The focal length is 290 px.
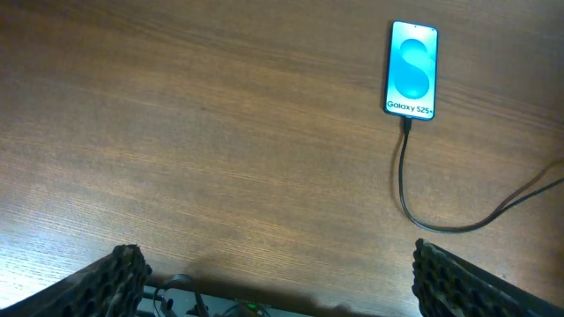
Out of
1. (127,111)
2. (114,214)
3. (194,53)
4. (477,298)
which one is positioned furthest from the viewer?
(194,53)

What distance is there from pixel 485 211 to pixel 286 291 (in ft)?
0.98

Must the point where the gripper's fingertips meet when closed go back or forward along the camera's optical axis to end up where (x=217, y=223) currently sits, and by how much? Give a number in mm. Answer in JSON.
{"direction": "forward", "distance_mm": 270}

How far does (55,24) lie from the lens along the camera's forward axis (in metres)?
0.40

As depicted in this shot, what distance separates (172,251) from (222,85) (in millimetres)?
230

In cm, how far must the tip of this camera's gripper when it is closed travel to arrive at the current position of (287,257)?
28.5

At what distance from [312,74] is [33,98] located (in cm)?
38.1

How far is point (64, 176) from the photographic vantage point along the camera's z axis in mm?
360

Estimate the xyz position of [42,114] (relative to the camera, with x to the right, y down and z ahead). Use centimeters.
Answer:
(-31.7, -5.8, 37.3)

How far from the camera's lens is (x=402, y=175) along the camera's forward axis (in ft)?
1.32

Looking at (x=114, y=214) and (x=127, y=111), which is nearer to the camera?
(x=114, y=214)

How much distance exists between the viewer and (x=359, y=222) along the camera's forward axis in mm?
382

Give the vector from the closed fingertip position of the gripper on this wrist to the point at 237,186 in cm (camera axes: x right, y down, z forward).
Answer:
(-5.8, 0.2, 28.2)

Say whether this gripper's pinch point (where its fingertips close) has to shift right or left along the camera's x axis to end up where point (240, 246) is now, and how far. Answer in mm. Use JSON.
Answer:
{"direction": "left", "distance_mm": 53}

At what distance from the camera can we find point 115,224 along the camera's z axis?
35.4 cm

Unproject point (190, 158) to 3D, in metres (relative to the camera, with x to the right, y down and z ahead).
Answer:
(-0.122, -0.001, 0.379)

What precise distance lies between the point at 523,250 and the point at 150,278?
500 mm

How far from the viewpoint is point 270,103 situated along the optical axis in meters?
0.41

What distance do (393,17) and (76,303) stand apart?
1.711 ft

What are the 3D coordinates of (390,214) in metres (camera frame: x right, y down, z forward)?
(0.147, 0.075, 0.388)

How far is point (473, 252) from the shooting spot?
38.8cm

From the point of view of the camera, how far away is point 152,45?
0.41 m

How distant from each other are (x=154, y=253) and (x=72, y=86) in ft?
0.83

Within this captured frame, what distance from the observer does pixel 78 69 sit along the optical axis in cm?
39.1

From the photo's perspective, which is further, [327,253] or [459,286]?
[327,253]

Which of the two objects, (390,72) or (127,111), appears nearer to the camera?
(127,111)

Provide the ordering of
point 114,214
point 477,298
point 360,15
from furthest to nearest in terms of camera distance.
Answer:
point 360,15 → point 114,214 → point 477,298
